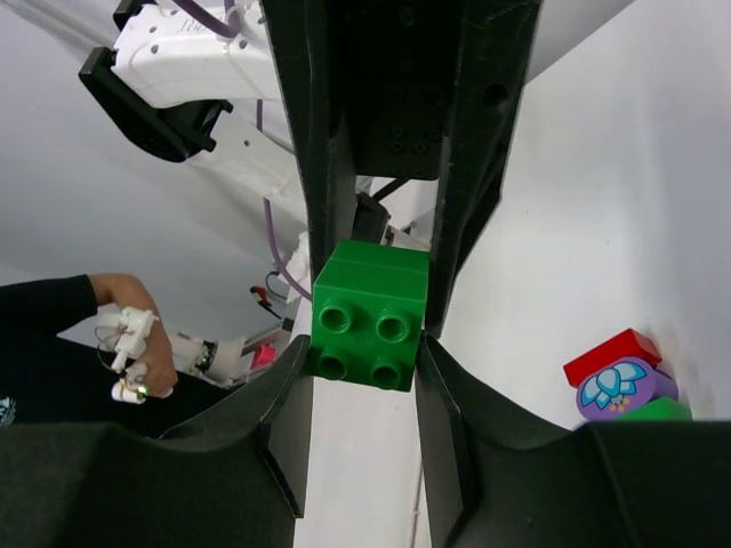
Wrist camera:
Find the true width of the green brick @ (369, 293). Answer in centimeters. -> about 3.1 cm
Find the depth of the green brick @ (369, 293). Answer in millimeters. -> about 123 mm
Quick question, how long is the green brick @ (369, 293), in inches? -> about 1.8 in
